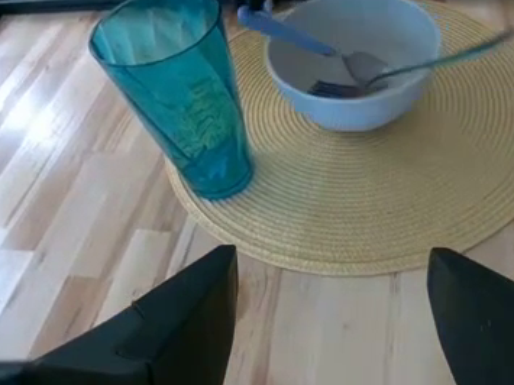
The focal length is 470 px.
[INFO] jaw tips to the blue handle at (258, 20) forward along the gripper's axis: 306 mm
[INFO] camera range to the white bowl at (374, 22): 456 mm
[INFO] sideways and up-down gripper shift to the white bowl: 62 mm to the right; 54 mm up
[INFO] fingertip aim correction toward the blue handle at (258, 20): 44 mm to the left; 55 mm up
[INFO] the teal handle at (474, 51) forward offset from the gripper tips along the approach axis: 401 mm
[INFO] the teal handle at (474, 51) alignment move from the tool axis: 167 mm to the right; 26 mm up
